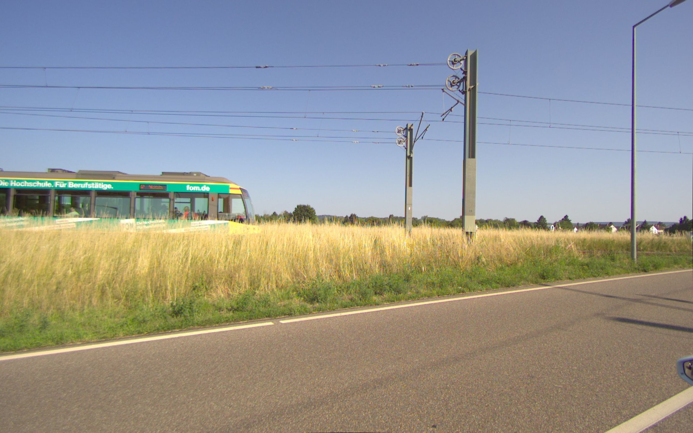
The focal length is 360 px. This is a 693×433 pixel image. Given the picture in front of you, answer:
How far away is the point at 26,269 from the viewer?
245 inches

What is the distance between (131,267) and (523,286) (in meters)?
8.14

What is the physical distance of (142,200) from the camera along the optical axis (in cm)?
1906

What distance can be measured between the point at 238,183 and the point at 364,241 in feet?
29.5

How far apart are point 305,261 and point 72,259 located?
14.6 ft

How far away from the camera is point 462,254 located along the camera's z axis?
9837 mm

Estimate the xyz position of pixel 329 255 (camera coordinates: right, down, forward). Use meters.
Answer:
(-0.47, 0.85, 8.68)

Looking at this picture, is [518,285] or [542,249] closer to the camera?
[518,285]

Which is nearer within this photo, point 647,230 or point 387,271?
point 387,271

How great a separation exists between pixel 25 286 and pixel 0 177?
15046 mm

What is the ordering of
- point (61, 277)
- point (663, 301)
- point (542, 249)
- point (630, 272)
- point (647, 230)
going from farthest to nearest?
point (647, 230)
point (542, 249)
point (630, 272)
point (663, 301)
point (61, 277)

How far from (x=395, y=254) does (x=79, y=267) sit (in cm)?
676

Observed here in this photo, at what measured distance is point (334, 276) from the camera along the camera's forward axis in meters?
7.93

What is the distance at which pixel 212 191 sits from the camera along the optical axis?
19104 mm

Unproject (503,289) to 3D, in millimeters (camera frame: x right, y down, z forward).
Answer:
(3292, 1443, 7588)

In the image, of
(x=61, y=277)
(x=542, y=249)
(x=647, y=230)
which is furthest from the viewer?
(x=647, y=230)

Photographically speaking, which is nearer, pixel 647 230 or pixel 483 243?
pixel 483 243

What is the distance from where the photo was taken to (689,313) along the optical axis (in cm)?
594

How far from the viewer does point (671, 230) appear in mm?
23578

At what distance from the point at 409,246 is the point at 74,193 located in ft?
53.1

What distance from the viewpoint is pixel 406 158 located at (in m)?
21.8

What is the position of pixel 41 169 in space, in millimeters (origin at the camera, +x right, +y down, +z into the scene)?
(-14418, -2226, 16667)

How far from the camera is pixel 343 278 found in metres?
7.92
